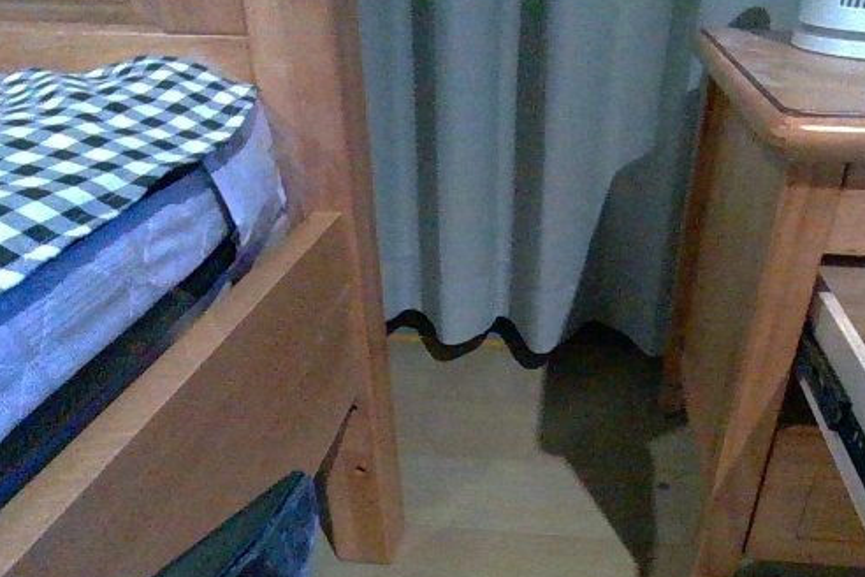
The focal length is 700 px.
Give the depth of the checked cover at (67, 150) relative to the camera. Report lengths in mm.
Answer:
Approx. 318 mm.
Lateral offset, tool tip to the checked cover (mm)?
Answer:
Left: 220 mm.
